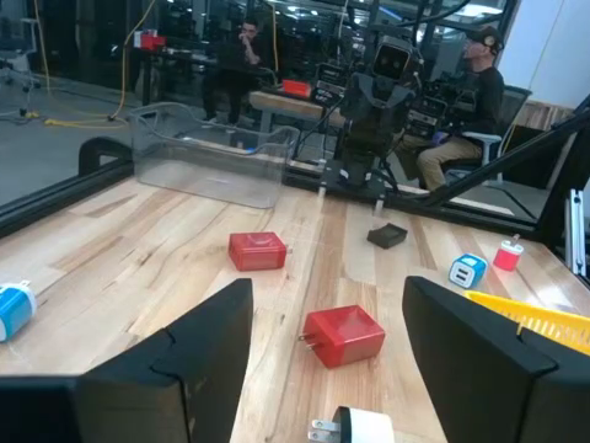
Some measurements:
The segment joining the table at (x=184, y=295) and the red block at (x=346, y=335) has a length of 16.4 centimetres.
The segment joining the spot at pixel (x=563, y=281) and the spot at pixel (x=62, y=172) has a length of 329.8 centimetres.
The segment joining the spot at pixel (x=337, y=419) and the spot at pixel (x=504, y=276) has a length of 41.2 centimetres.
